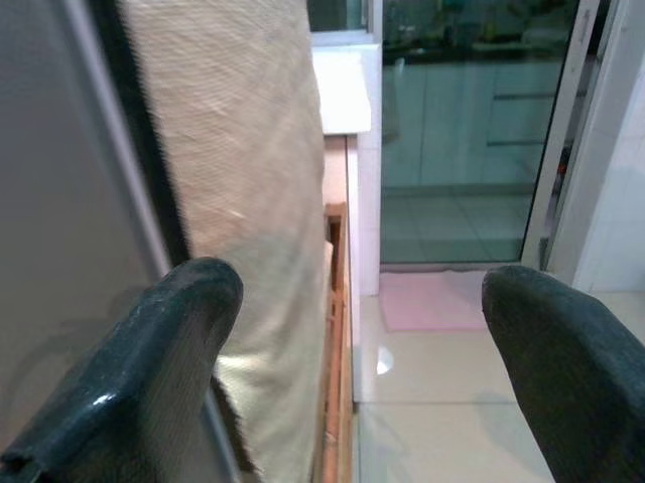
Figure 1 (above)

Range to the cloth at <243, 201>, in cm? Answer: About 17.5cm
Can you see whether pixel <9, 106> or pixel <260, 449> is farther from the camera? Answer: Pixel <260, 449>
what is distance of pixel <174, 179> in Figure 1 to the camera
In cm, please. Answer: About 13.3cm
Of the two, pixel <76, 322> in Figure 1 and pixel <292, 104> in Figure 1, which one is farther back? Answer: Pixel <292, 104> in Figure 1
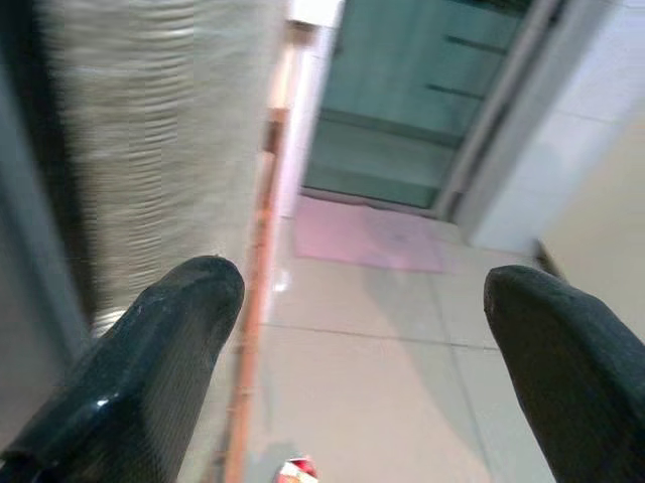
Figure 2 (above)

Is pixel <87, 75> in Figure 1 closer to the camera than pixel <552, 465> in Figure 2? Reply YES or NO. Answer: NO
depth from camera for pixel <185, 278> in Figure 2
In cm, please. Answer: About 7.9cm
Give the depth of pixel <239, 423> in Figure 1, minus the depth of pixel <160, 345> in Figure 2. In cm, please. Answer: 13.1cm
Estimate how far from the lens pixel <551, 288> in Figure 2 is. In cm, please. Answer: About 7.9cm
